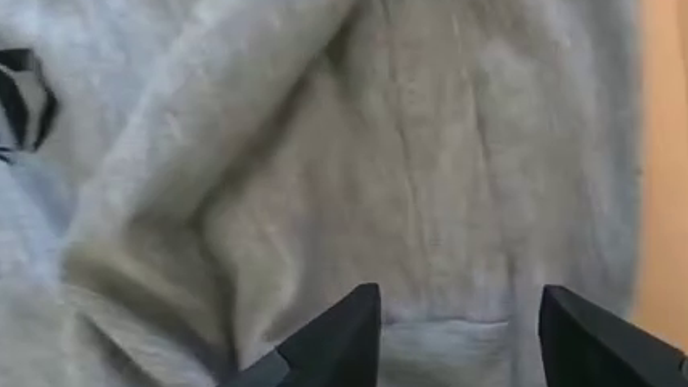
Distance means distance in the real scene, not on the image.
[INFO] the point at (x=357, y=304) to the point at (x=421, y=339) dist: 2.3 centimeters
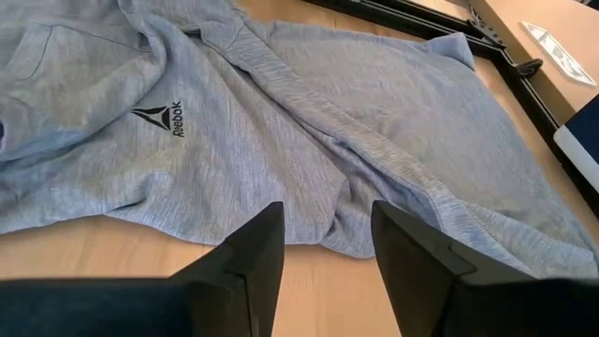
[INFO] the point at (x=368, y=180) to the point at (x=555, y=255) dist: 19.0 centimeters
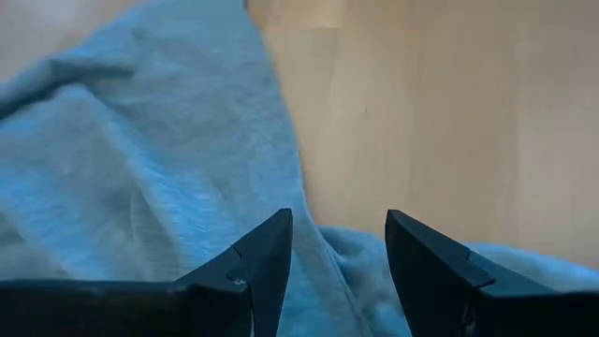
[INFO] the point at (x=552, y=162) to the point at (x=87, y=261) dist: 20.9 centimeters
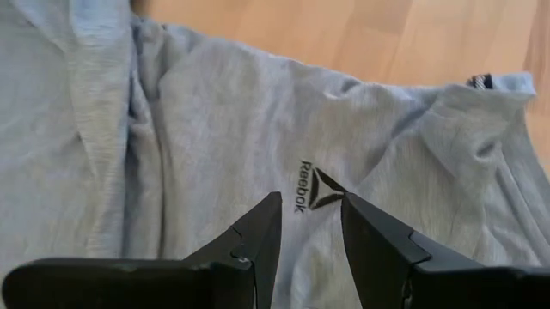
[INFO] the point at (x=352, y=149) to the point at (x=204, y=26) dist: 17.8 centimeters
